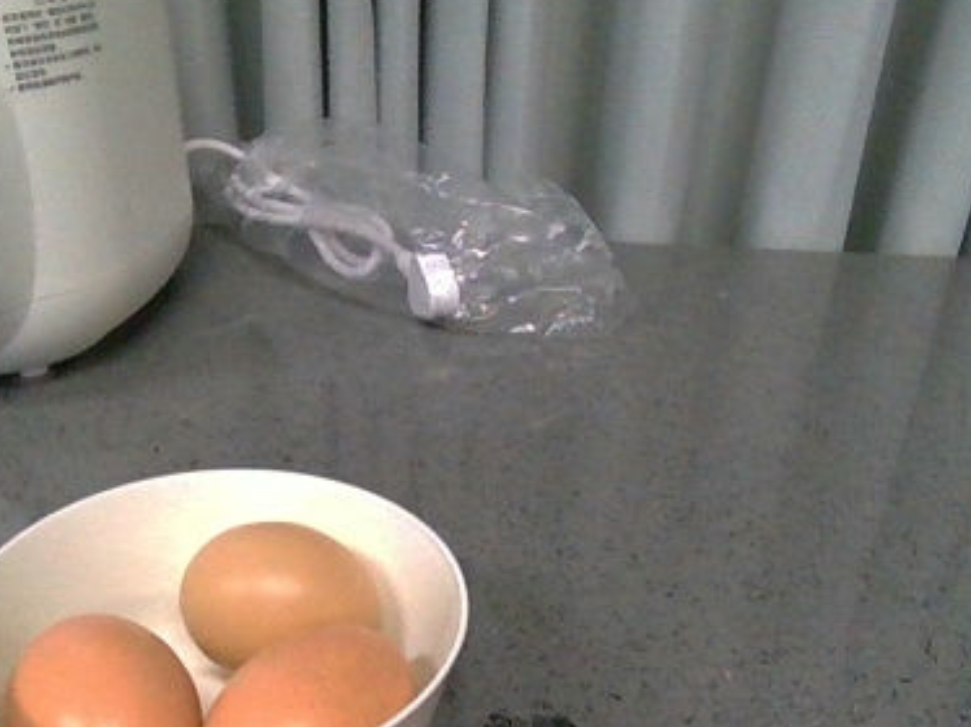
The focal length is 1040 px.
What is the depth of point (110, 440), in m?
0.406
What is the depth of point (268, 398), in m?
0.441
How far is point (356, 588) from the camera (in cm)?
26.7
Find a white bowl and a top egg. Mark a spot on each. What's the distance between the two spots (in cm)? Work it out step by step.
White bowl: pixel (110, 554), depth ≈ 28.0 cm
Top egg: pixel (266, 585), depth ≈ 25.8 cm
Offset in the image plane ≈ 4.6 cm
Depth offset = 28.0 − 25.8 = 2.2 cm
Total distance = √(offset in the image plane² + depth offset²) = √(4.6² + 2.2²) = 5.1 cm
